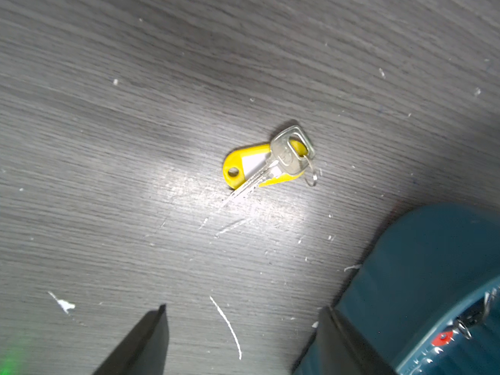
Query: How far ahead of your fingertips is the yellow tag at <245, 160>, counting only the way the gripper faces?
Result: 6.8 centimetres
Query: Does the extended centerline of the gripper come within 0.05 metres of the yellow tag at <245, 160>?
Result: yep
